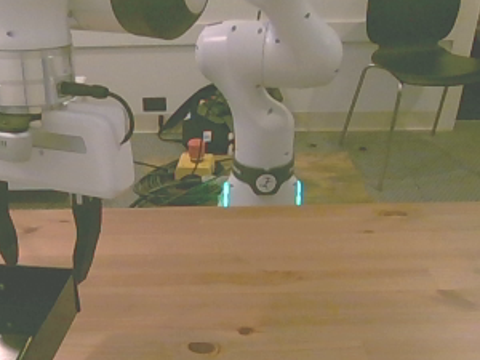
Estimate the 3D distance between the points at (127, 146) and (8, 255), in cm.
18.9
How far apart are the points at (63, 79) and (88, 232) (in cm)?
14.3
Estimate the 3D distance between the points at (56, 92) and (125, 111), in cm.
6.3
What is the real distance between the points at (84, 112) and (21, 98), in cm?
5.3
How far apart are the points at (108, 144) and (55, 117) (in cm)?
5.4
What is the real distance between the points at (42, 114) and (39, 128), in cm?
1.6
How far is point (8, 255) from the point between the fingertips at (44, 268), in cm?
4.1
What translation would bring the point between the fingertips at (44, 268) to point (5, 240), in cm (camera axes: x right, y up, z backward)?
-3.9, 2.8, 0.2
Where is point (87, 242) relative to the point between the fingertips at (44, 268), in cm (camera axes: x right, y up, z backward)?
4.9, 2.5, 3.9
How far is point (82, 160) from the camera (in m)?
0.544
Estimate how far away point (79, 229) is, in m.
0.584
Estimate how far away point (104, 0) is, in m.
0.537
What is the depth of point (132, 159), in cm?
55.5
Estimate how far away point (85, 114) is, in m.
0.525
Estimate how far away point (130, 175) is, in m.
0.555
